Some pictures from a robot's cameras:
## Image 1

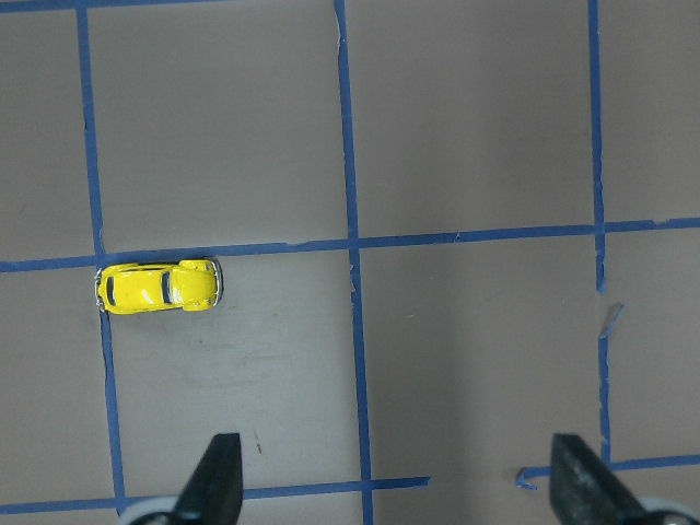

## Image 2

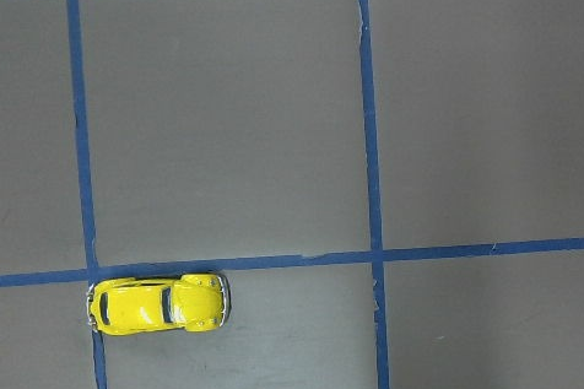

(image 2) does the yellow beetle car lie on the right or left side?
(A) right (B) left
(B)
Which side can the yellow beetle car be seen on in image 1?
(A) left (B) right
(A)
